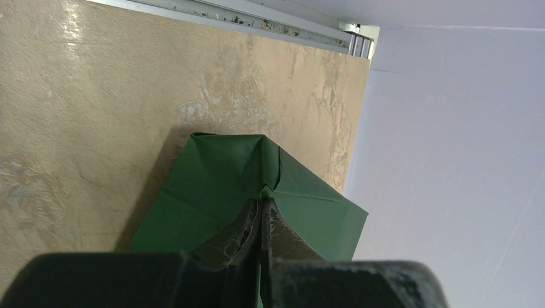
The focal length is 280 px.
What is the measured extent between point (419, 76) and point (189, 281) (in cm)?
45.3

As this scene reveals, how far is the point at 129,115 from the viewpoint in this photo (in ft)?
0.507

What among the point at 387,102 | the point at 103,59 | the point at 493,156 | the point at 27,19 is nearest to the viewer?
the point at 27,19

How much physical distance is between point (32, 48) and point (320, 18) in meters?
0.297

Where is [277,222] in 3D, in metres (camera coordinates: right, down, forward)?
(0.001, 0.025, 0.105)

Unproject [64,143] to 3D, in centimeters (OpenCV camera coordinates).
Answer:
(-10.3, -0.7, 13.3)

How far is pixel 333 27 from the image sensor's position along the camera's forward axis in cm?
35.7

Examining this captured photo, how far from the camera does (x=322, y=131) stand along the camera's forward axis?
35.5cm

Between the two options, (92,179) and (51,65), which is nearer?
(51,65)

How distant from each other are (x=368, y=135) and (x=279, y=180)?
336 millimetres

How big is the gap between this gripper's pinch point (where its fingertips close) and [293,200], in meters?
0.031

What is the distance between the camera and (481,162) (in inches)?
14.89

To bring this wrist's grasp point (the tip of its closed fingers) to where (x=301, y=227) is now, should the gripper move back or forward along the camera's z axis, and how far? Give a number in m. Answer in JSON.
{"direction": "forward", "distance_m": 0.035}

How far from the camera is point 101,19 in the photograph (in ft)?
0.430

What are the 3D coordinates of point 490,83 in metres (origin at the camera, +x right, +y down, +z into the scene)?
(0.280, -0.096, 0.358)

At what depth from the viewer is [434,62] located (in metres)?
0.392

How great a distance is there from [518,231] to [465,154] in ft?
0.394

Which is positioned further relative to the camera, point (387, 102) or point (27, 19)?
point (387, 102)

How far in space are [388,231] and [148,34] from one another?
1.508 feet

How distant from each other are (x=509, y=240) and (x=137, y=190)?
463 mm

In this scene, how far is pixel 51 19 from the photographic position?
117 millimetres

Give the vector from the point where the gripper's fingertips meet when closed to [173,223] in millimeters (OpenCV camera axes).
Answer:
(-58, 18, 25)

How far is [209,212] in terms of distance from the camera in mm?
173

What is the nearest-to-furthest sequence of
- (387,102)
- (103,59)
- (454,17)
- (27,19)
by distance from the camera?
(27,19)
(103,59)
(454,17)
(387,102)

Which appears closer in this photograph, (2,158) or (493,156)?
(2,158)

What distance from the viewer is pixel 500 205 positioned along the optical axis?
0.373m

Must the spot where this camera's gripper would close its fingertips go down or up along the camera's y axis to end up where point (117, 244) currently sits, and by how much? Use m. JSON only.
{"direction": "down", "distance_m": 0.031}
